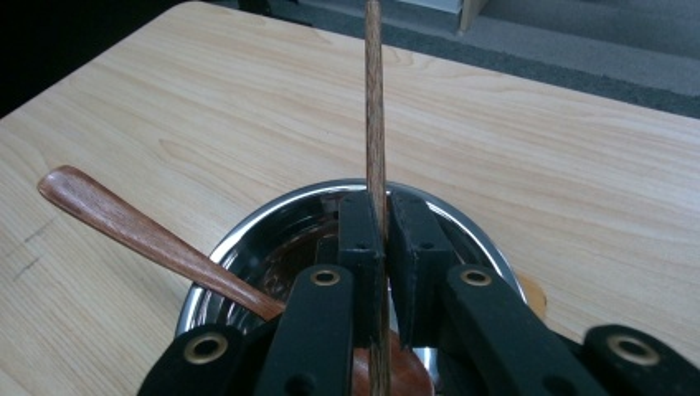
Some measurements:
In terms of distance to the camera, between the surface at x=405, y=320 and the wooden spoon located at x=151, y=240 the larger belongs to the wooden spoon located at x=151, y=240.
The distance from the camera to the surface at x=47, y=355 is 190 mm.
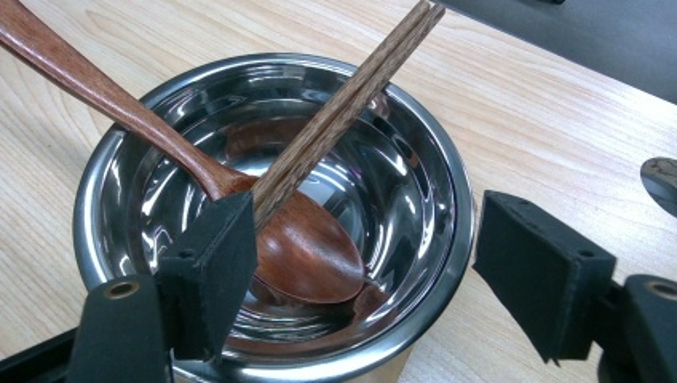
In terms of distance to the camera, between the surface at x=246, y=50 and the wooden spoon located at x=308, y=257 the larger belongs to the surface at x=246, y=50.
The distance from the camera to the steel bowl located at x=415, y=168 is 144 mm.
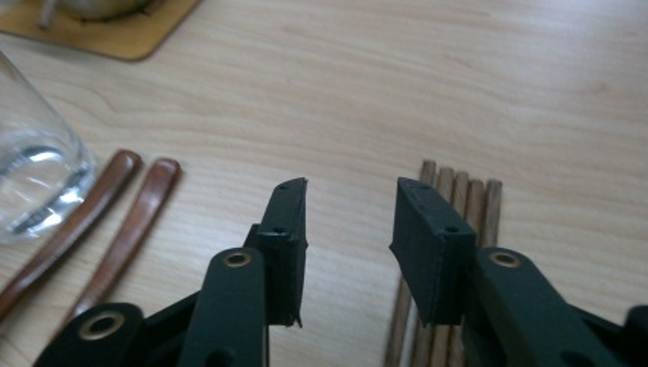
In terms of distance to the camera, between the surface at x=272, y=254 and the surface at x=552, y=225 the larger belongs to the surface at x=552, y=225.
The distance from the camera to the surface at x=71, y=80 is 221 mm.
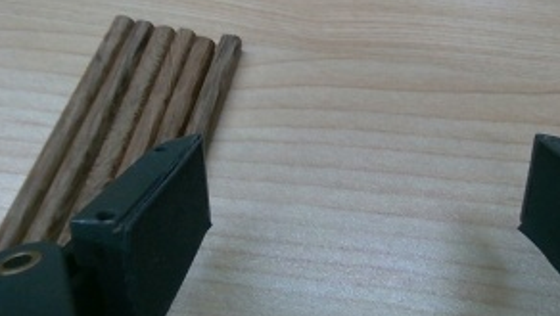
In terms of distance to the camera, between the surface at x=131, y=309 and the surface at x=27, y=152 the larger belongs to the surface at x=27, y=152.
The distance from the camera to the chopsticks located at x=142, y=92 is 133 mm.
